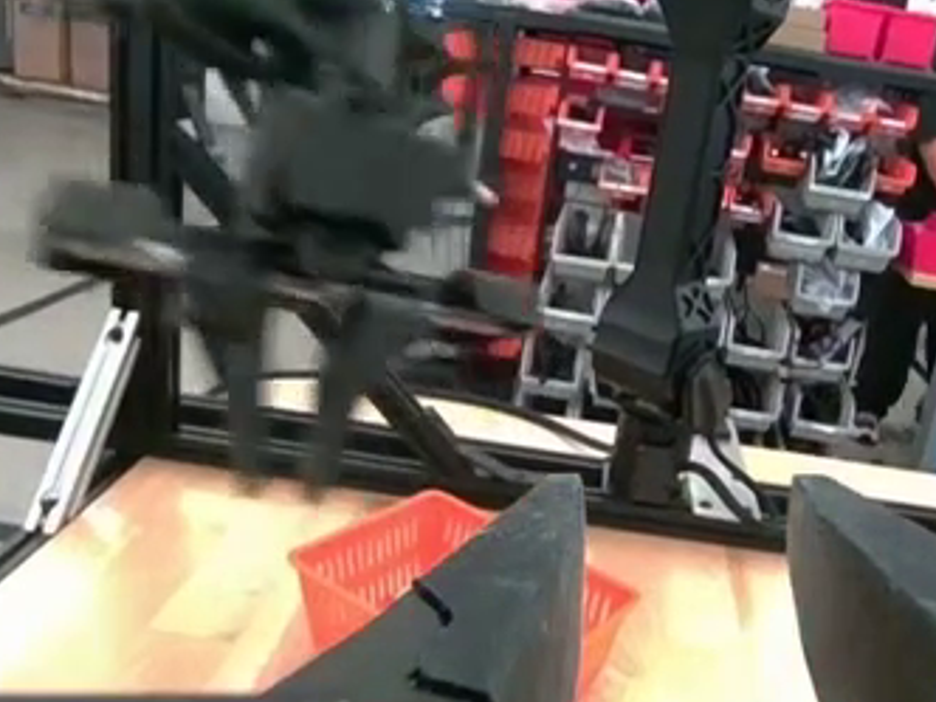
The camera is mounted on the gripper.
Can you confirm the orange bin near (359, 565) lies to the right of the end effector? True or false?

False

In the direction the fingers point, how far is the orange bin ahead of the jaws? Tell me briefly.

Around 32.6 cm forward.

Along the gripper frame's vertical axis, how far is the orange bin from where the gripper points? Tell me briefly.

You need 22.3 cm down.

